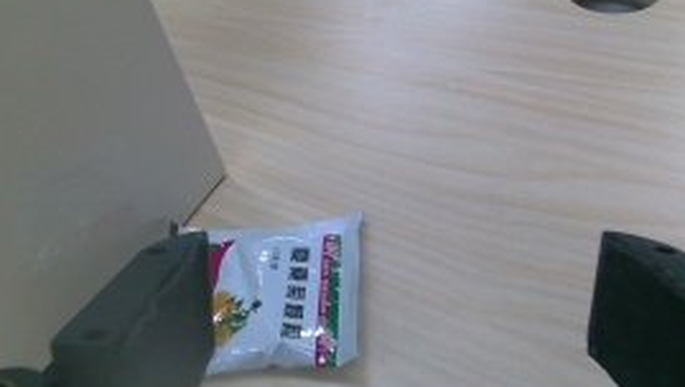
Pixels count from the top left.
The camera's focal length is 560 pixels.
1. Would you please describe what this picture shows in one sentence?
A small, mostly white packet with printed characters lies on a light surface beside a greyish upright panel, with dark gripper fingers at the left and right edges.
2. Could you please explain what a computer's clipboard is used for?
It temporarily holds copied or cut data so that it can be pasted elsewhere.
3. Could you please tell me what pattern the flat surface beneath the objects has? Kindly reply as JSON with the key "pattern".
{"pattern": "wood grain"}
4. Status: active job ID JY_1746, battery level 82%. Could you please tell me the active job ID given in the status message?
It is JY_1746.
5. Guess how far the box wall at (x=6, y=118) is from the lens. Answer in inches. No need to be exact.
It's about 6 inches away.
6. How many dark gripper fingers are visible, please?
Two gripper fingers
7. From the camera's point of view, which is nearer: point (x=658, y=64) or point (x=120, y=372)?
Point (x=120, y=372), by the look of it.
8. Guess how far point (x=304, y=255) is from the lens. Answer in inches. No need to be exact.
It's roughly 8 inches from the lens.
